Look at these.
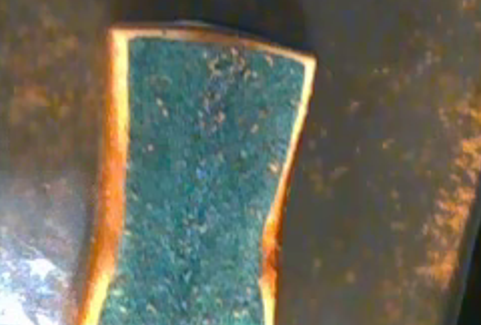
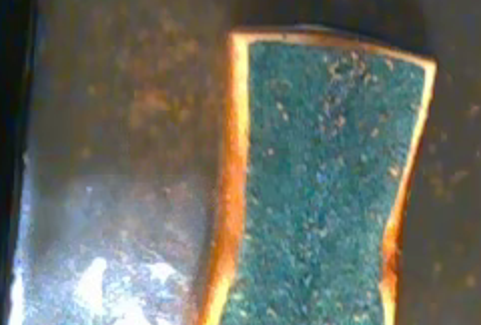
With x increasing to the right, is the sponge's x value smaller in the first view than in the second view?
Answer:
yes
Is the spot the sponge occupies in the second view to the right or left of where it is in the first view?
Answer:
right
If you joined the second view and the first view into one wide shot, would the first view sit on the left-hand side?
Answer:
no
